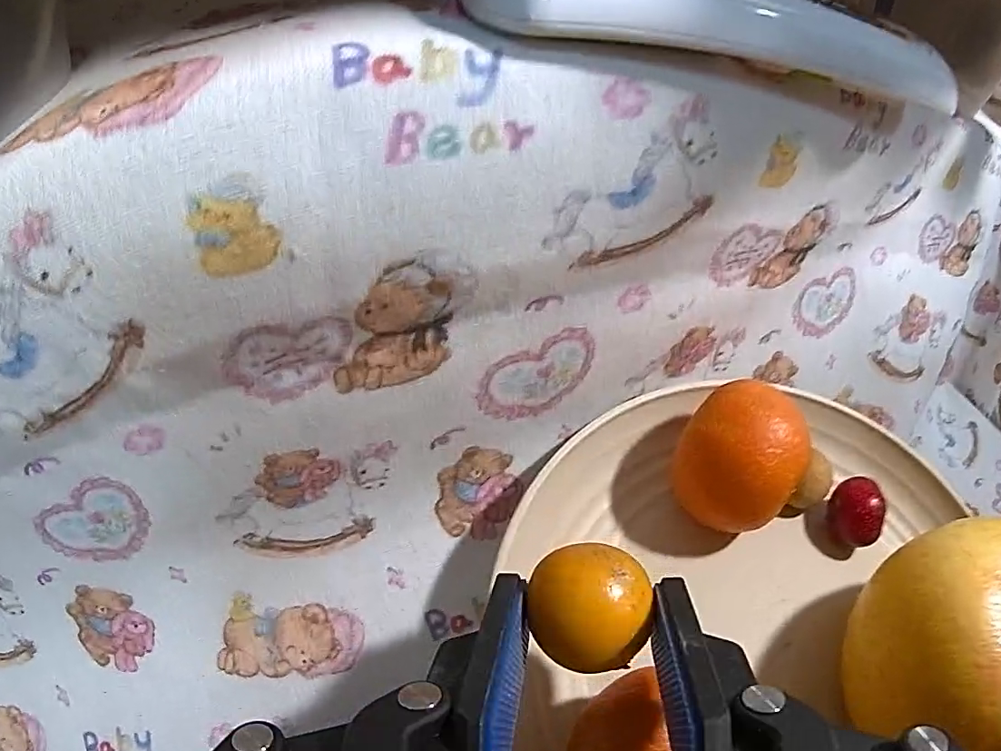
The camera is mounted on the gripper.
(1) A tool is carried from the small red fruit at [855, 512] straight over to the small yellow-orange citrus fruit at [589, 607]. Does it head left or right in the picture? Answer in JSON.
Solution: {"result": "left"}
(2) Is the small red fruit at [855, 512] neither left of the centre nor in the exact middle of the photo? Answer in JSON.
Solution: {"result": "yes"}
